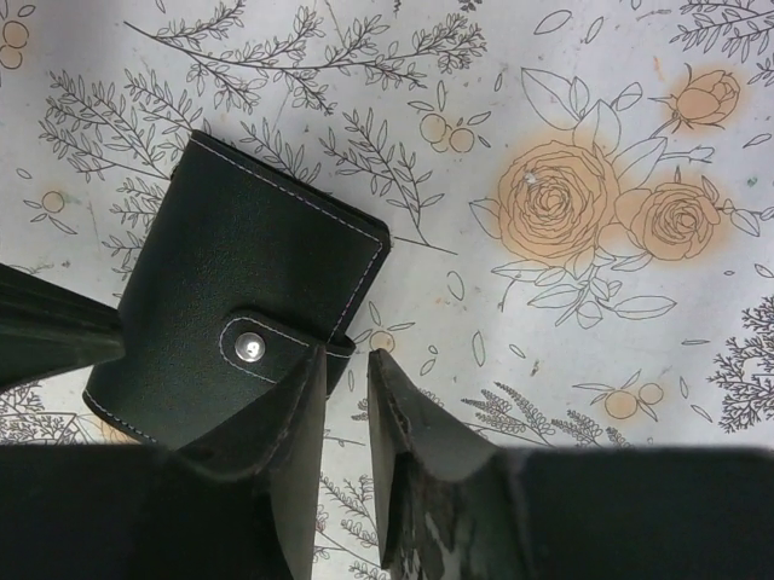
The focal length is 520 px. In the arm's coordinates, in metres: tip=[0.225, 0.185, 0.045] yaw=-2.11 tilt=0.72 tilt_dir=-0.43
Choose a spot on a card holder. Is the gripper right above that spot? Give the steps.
Card holder: pixel (263, 254)
Spot straight below the gripper: (355, 335)
Gap right in the picture ≈ -0.029 m
Gap up in the picture ≈ 0.028 m
Picture right, in the arm's axes = (cos(yaw), sin(yaw)) = (cos(-2.11), sin(-2.11)) = (-0.513, -0.858)
Picture up, in the arm's axes = (-sin(yaw), cos(yaw)) = (0.858, -0.513)
Move = gap right × picture right + gap up × picture up = -0.029 × (-0.513, -0.858) + 0.028 × (0.858, -0.513) = (0.039, 0.011) m
Target = tip + move = (0.225, 0.185) + (0.039, 0.011) = (0.264, 0.196) m
Length of the move = √(0.039² + 0.011²) = 0.041 m
Lined up (within 0.02 m)? 0.041 ≥ 0.02, so no
